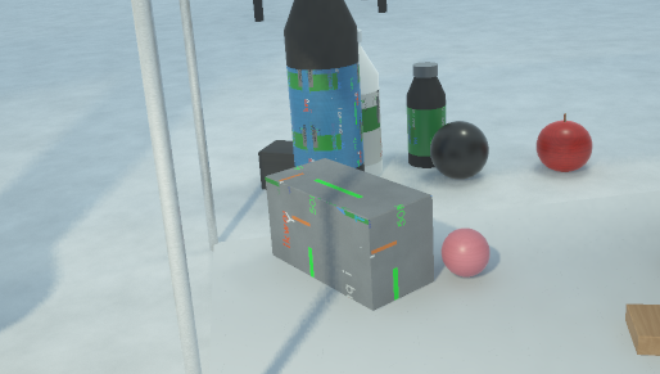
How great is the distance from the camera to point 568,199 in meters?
0.765

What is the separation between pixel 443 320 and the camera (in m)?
0.550

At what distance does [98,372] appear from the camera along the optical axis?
53.1cm

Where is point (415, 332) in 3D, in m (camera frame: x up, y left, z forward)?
(-0.105, -0.062, 0.538)

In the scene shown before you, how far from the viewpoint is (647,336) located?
19.16 inches

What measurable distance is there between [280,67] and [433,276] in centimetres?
99.6

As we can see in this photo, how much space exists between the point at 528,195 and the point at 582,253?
155 mm

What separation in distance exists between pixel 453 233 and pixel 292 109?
9.81 inches

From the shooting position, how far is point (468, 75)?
1.350 m

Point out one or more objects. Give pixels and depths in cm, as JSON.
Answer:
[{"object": "block", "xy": [650, 330], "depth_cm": 49.2}, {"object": "ball", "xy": [459, 149], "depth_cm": 80.3}]

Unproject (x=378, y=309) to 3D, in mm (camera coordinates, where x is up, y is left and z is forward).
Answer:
(-94, -37, 572)

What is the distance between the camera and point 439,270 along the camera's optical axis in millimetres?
624

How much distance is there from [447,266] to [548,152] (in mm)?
284

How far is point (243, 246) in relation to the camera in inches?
27.43

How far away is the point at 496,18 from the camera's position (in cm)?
199.0
